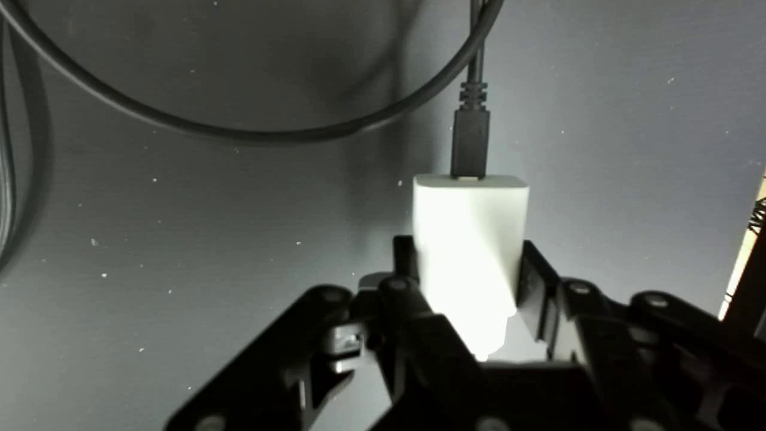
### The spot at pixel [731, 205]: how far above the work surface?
0.0 inches

